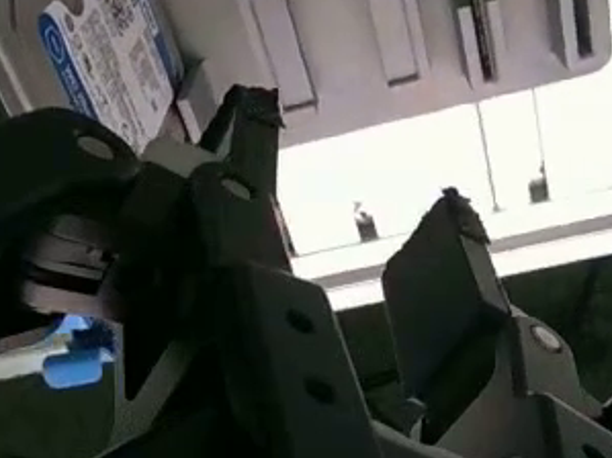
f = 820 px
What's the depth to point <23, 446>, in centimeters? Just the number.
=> 162.6
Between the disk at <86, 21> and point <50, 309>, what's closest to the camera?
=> point <50, 309>
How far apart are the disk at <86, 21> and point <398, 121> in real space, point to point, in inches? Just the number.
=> 5.9
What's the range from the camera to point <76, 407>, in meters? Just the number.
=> 1.573
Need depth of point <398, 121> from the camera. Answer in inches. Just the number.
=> 13.5
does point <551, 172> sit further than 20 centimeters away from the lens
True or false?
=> true
